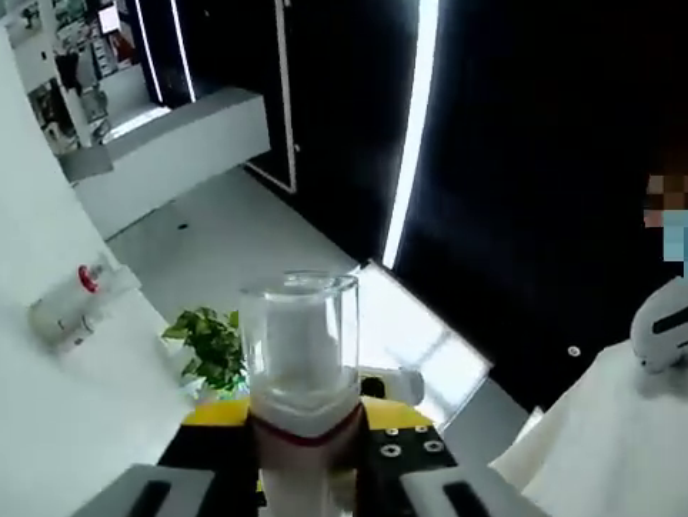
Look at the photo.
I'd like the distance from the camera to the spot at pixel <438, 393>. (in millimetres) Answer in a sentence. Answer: The camera is separated from the spot at pixel <438, 393> by 2433 millimetres.
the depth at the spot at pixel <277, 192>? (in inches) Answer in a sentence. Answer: The spot at pixel <277, 192> has a depth from the camera of 153.0 inches.
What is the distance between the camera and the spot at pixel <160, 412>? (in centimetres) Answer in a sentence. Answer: The spot at pixel <160, 412> appears at a camera distance of 57.8 centimetres.
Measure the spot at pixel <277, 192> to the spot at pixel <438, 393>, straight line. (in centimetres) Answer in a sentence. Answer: Measured in 3D, the distance from the spot at pixel <277, 192> to the spot at pixel <438, 393> is 309.6 centimetres.
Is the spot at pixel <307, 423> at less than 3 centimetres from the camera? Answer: No
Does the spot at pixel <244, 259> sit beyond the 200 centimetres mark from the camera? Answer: Yes
